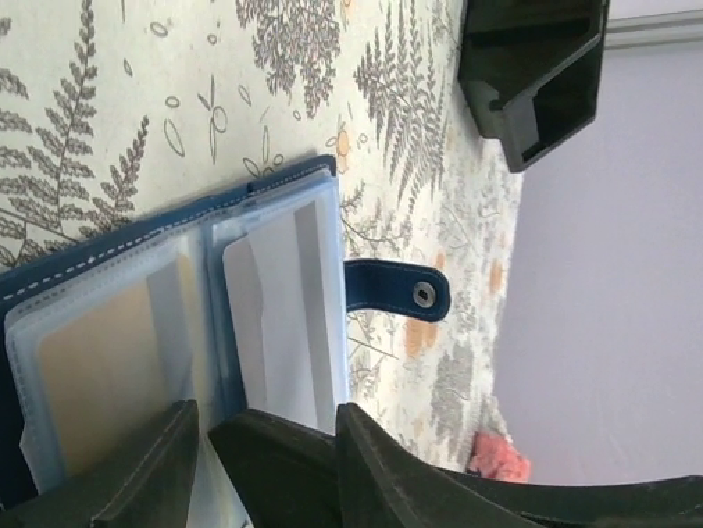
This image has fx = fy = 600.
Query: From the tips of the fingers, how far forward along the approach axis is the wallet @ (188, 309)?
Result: ~0.7 in
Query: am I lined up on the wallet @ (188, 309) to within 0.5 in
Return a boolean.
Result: false
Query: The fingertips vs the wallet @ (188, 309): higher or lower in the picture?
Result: lower
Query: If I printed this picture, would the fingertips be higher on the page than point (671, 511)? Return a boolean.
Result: true
